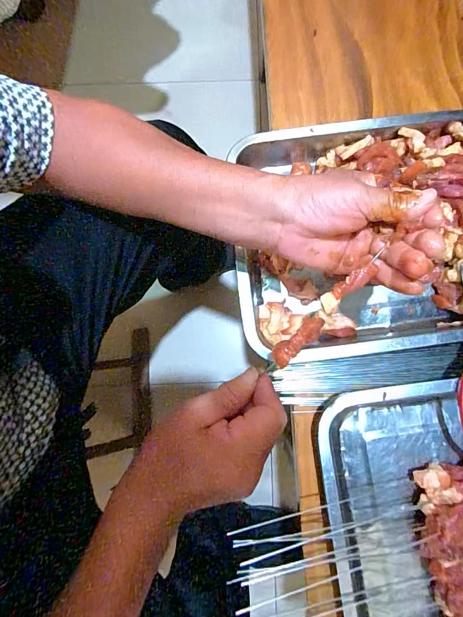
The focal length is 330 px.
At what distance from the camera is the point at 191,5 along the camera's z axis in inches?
35.20

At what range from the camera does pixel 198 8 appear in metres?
0.89

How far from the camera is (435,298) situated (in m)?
0.36

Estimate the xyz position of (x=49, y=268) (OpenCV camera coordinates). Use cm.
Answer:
(-19.9, -5.0, 39.6)

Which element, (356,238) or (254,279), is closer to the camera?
(356,238)

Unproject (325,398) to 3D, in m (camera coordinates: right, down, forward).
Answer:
(0.103, 0.091, 0.362)

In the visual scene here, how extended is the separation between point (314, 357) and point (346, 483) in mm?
133

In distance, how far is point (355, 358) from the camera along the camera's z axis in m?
0.35

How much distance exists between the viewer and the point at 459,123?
0.34m

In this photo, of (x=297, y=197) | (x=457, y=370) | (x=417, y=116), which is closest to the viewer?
(x=297, y=197)

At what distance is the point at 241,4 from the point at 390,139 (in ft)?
3.02

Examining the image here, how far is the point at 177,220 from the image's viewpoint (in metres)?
0.28

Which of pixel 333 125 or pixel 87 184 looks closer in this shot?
pixel 87 184

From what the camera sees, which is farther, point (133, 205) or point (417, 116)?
point (417, 116)

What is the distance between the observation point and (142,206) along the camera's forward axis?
0.28 m

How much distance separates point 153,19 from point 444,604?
4.332ft

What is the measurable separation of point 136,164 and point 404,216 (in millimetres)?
206

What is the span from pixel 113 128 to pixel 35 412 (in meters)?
0.28

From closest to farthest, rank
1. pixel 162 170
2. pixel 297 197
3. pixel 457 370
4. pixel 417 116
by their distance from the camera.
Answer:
pixel 297 197 → pixel 162 170 → pixel 457 370 → pixel 417 116

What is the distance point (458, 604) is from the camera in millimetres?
302

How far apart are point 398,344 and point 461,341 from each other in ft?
0.21

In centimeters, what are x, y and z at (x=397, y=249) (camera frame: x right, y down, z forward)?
(12.4, -4.5, 23.2)

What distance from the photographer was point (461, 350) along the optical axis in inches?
12.62
